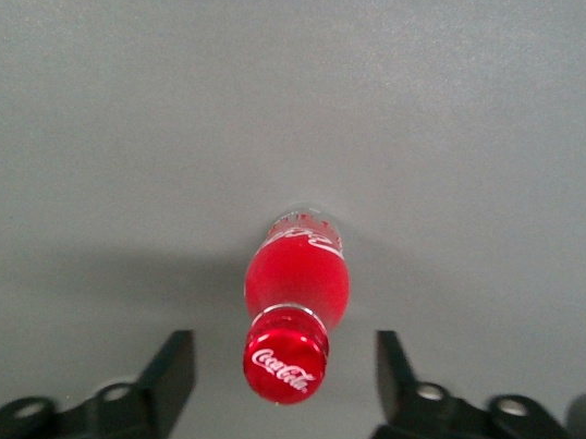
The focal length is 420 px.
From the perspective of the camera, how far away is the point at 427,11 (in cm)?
27.8

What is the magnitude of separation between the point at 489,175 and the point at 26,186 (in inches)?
13.14

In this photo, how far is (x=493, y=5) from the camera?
27.6 centimetres

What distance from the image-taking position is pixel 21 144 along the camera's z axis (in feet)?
0.99

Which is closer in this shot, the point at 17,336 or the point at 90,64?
the point at 90,64

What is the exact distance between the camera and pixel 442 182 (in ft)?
0.97

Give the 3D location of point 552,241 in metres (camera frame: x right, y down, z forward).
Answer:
(0.190, 0.016, 0.300)

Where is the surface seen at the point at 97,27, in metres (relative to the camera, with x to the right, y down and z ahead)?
(-0.135, -0.133, 0.287)

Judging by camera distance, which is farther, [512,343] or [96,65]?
[512,343]

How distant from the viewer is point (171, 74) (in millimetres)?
291

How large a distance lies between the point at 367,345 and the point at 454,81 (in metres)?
0.20

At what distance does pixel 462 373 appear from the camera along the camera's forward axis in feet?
1.04

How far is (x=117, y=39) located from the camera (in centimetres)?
28.8

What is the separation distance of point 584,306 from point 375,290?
0.516 feet

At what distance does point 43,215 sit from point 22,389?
0.454ft

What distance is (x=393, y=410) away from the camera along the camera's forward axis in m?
0.11

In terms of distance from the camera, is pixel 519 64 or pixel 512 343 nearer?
pixel 519 64

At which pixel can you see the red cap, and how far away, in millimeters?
[287, 361], 115 millimeters
